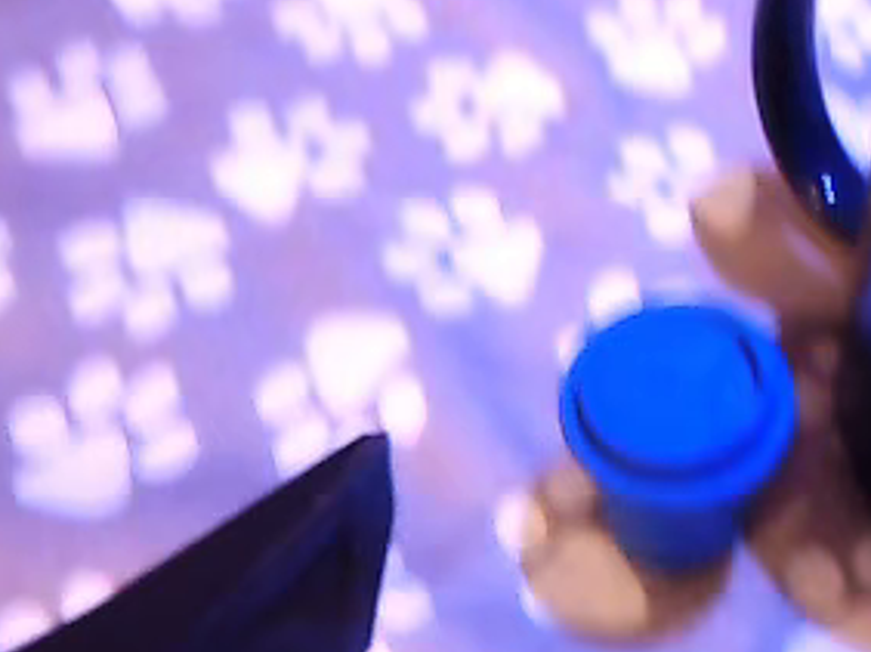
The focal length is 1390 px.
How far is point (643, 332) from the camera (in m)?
0.221
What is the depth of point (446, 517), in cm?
24.1
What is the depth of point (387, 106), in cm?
30.7
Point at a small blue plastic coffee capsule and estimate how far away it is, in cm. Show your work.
Position in the image: (677, 403)
Edge pixels: (594, 475), (793, 376)
Size in the image = sqrt((793 - 594)^2 + (475 - 376)^2) = 222 px
Real size ≈ 3.5 cm
Distance = focal length * real size / size in the image = 1390 * 3.5 / 222 = 21.9 cm
